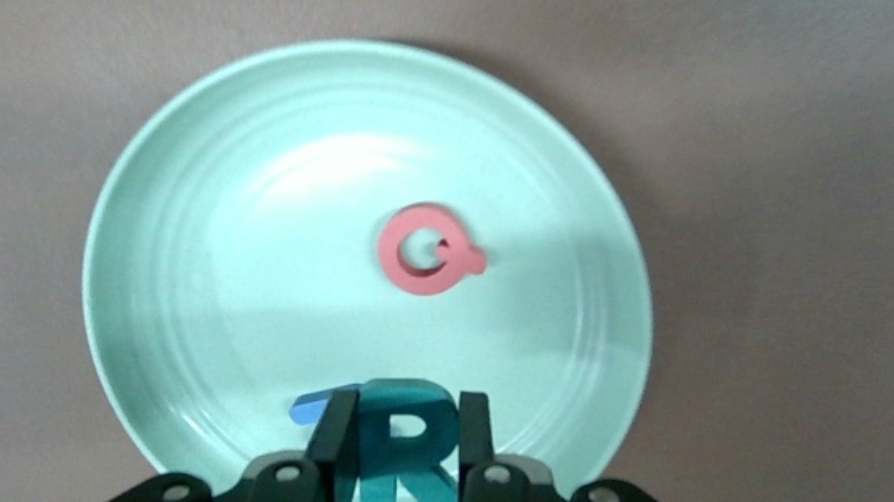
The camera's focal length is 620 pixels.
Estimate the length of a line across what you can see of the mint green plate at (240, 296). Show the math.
True size: about 19.3 cm
Opposite edges: (85, 266), (643, 268)
Size in pixels = sqrt((643 - 85)^2 + (268 - 266)^2) = 558 px
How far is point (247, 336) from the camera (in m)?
0.244
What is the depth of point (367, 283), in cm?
23.5
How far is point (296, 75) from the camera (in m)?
0.204
